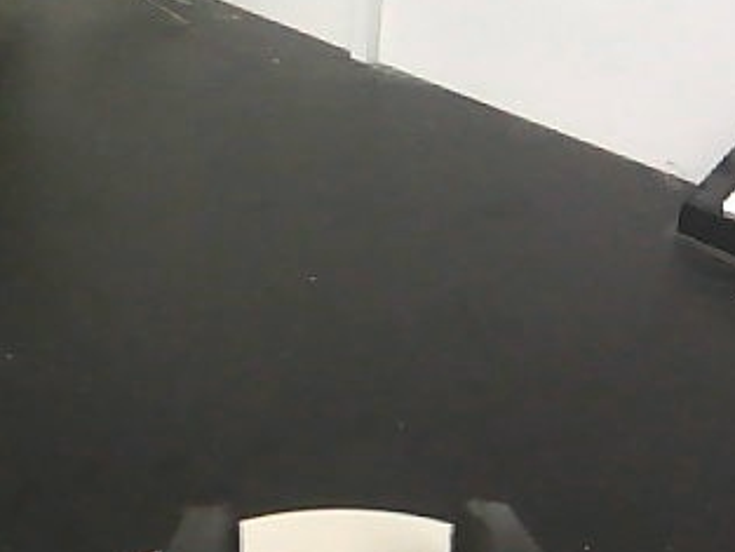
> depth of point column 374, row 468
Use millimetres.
564 millimetres, roughly.
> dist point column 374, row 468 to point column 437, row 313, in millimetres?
I'd say 163 millimetres.
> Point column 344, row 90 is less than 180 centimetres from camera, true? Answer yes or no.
Yes
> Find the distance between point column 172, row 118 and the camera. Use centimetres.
Estimated at 99.2 centimetres.
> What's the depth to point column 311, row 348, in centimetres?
Close to 66.2 centimetres.
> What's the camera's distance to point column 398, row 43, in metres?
1.135 metres from the camera.
